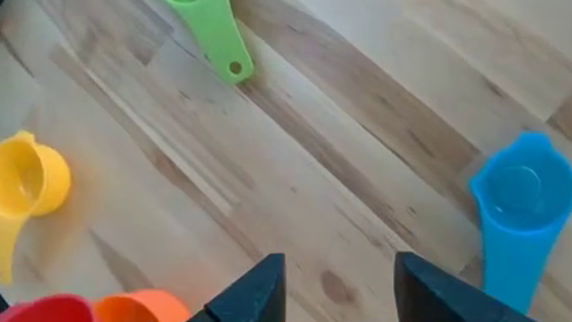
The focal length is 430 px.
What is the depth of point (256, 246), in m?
0.365
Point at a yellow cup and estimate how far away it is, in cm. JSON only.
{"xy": [20, 185], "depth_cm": 41.1}
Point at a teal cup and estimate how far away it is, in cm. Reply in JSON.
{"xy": [524, 198], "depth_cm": 30.4}
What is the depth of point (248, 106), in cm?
37.0
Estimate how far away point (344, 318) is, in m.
0.345
